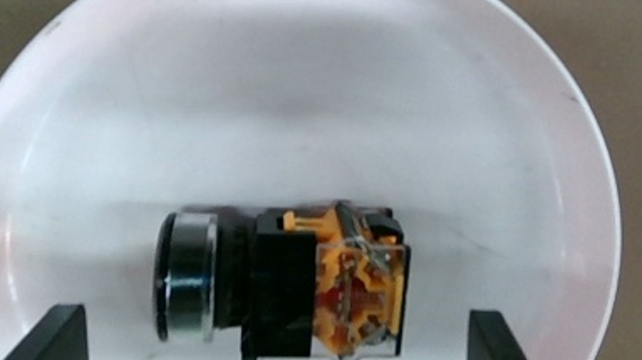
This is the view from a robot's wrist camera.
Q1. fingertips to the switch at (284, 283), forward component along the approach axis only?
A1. 0.007 metres

